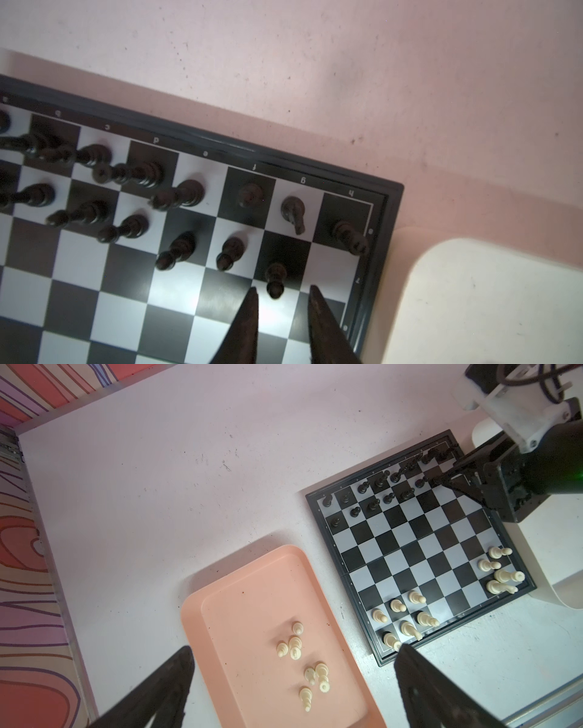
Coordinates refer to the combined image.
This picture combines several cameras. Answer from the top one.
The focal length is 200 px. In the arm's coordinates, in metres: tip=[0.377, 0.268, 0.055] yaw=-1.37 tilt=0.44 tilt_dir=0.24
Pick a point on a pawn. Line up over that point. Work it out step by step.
Pawn: at (275, 275)
Spot straight below the gripper: (278, 295)
Error right in the image ≈ -0.002 m
Error up in the image ≈ 0.002 m
Image right, in the arm's axes = (cos(yaw), sin(yaw)) = (cos(-1.37), sin(-1.37)) = (0.199, -0.980)
Image up, in the arm's axes = (-sin(yaw), cos(yaw)) = (0.980, 0.199)
Move = error right × image right + error up × image up = -0.002 × (0.199, -0.980) + 0.002 × (0.980, 0.199) = (0.002, 0.002) m
Target = tip + move = (0.377, 0.268) + (0.002, 0.002) = (0.379, 0.270) m
Distance to move = √(0.002² + 0.002²) = 0.003 m
Lined up before the move (within 0.02 m)? 0.003 < 0.02, so yes
